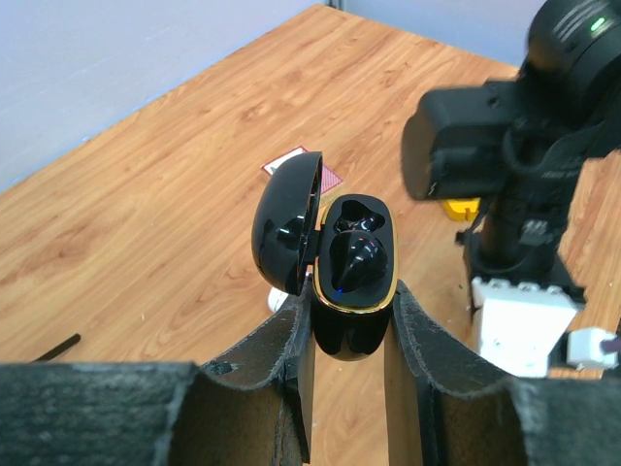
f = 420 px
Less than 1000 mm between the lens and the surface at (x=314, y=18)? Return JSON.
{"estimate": true}
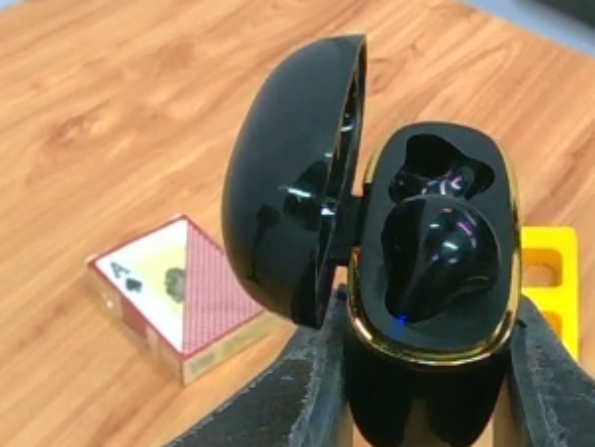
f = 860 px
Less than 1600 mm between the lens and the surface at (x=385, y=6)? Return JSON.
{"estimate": true}
